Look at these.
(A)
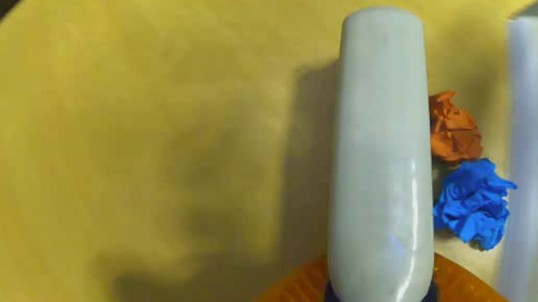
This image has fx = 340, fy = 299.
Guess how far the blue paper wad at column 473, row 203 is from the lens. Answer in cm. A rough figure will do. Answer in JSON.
{"value_cm": 12}
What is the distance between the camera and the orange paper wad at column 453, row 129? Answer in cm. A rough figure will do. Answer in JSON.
{"value_cm": 13}
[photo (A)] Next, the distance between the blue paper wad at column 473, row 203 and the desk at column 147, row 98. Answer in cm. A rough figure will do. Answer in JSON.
{"value_cm": 18}
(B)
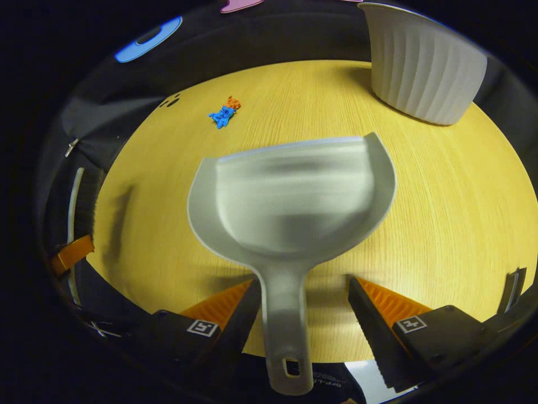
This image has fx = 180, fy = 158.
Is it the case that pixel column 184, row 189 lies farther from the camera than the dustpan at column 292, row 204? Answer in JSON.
{"value": true}
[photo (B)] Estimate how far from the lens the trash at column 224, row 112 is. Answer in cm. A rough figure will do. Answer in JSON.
{"value_cm": 27}
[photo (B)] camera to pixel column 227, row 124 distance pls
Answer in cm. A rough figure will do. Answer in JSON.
{"value_cm": 27}
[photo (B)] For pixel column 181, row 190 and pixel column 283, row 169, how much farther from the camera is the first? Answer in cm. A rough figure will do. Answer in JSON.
{"value_cm": 5}
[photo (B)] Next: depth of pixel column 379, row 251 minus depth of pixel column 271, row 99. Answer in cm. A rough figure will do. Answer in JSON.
{"value_cm": -14}
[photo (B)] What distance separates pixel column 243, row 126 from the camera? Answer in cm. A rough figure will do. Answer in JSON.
{"value_cm": 26}
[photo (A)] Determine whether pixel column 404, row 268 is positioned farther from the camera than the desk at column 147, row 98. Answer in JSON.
{"value": false}
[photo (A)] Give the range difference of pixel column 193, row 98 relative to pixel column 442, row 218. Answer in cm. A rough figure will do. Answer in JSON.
{"value_cm": 5}
